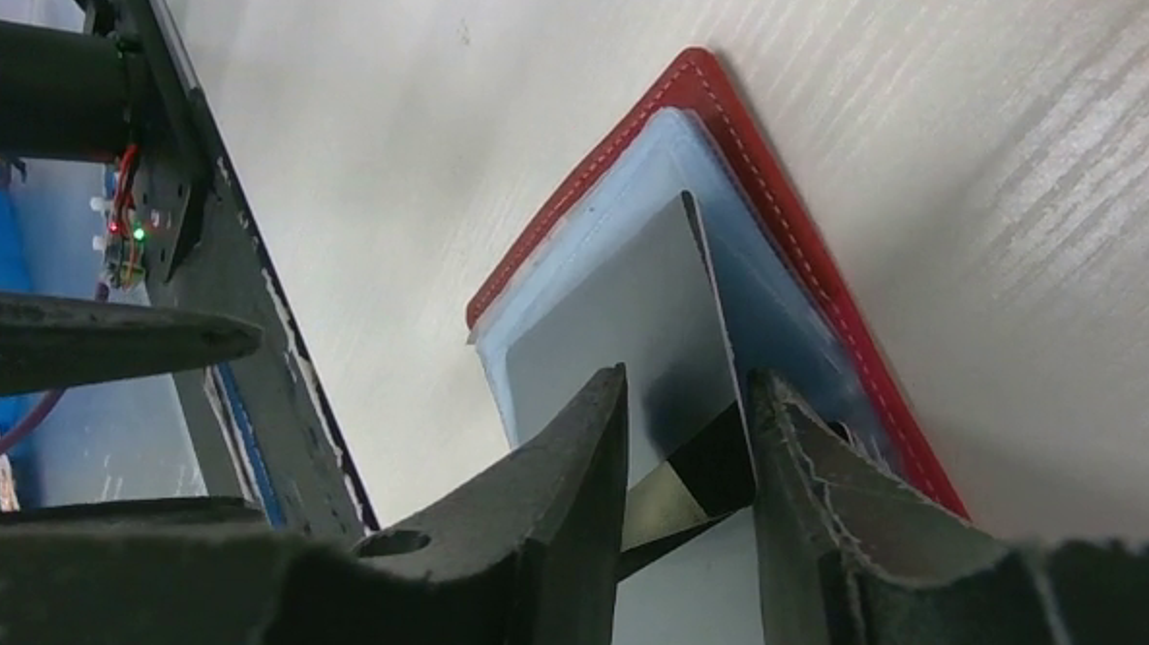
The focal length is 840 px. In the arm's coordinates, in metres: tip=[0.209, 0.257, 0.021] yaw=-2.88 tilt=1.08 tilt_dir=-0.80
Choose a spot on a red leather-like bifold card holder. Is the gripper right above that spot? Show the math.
Red leather-like bifold card holder: at (760, 276)
Spot straight below the gripper: (702, 379)
Gap right in the picture ~ 0.008 m
Gap up in the picture ~ 0.020 m
Picture right, in the arm's axes = (cos(yaw), sin(yaw)) = (cos(-2.88), sin(-2.88)) = (-0.966, -0.259)
Picture up, in the arm's axes = (-sin(yaw), cos(yaw)) = (0.259, -0.966)
Move = gap right * picture right + gap up * picture up = 0.008 * (-0.966, -0.259) + 0.020 * (0.259, -0.966) = (-0.003, -0.021) m
Goal = tip + move = (0.209, 0.257) + (-0.003, -0.021) = (0.206, 0.236) m
Distance to move = sqrt((-0.003)**2 + (-0.021)**2) = 0.021 m
Lined up (within 0.02 m)? 0.021 >= 0.02, so no
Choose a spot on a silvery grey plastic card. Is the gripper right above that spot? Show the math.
Silvery grey plastic card: at (622, 326)
Spot straight below the gripper: (702, 379)
Gap right in the picture ~ -0.024 m
Gap up in the picture ~ 0.010 m
Picture right, in the arm's axes = (cos(yaw), sin(yaw)) = (cos(-2.88), sin(-2.88)) = (-0.966, -0.259)
Picture up, in the arm's axes = (-sin(yaw), cos(yaw)) = (0.259, -0.966)
Move = gap right * picture right + gap up * picture up = -0.024 * (-0.966, -0.259) + 0.010 * (0.259, -0.966) = (0.026, -0.003) m
Goal = tip + move = (0.209, 0.257) + (0.026, -0.003) = (0.235, 0.254) m
Distance to move = sqrt(0.026**2 + (-0.003)**2) = 0.026 m
Lined up (within 0.02 m)? 0.026 >= 0.02, so no
